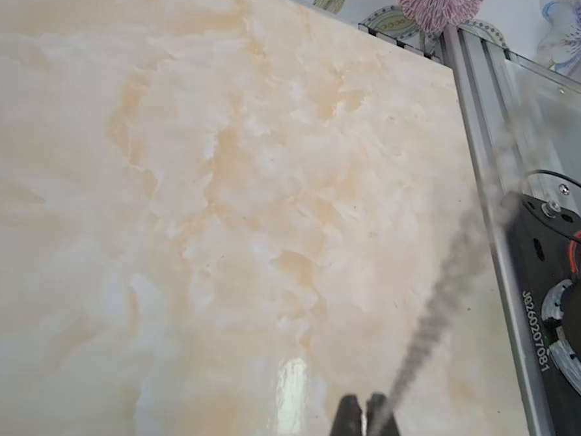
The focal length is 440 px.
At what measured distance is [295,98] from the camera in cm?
28.3

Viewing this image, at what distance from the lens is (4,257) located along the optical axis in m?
0.187

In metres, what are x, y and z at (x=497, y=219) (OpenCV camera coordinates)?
(0.142, 0.001, 0.282)

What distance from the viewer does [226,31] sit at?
299mm

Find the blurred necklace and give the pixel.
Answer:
(454, 259)

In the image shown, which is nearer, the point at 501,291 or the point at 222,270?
the point at 222,270

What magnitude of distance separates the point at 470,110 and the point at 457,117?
1.02 inches

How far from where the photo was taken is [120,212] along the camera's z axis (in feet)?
0.684

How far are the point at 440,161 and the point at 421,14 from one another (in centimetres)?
20.4

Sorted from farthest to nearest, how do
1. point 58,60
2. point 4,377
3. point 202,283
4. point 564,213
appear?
point 564,213, point 58,60, point 202,283, point 4,377

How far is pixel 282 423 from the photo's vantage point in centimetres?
18.0

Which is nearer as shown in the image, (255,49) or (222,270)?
(222,270)

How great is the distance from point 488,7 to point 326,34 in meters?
0.196

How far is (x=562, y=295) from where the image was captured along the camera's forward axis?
233mm

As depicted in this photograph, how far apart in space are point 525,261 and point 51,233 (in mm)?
248

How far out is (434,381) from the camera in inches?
8.12

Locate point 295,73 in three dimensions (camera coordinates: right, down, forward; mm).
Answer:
(5, -93, 297)

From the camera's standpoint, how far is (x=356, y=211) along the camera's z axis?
0.813ft
